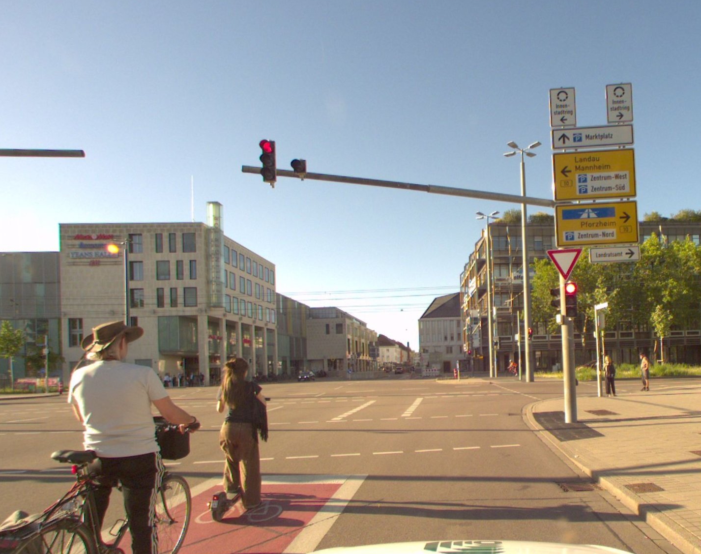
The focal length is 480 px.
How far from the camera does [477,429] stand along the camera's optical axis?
9.81 meters

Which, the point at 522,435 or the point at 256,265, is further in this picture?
the point at 256,265

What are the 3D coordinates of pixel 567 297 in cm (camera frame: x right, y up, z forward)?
(2573, -198, 5323)

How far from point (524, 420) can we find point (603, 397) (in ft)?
22.4

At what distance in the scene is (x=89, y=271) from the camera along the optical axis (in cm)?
7028

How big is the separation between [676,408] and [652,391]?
24.7ft

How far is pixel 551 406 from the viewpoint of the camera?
44.5ft

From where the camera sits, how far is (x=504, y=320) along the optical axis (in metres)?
62.7

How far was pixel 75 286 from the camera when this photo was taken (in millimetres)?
70186

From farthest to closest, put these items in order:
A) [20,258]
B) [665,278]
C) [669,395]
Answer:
[20,258] → [665,278] → [669,395]

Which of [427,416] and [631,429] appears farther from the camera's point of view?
[427,416]

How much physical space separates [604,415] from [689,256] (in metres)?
54.4

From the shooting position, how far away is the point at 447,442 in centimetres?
828

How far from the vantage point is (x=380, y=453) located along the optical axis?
303 inches

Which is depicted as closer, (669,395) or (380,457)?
(380,457)

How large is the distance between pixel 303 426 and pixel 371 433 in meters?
2.53

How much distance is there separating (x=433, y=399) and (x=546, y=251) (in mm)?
9341

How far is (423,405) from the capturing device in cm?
1595

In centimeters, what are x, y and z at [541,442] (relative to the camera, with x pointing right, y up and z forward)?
(342, -291, 779)

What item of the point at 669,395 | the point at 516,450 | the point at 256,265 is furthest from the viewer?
the point at 256,265

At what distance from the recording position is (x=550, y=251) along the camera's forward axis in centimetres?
1081

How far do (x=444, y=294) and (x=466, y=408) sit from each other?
2354cm

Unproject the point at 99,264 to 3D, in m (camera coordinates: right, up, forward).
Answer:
(-30.71, 0.78, 70.33)
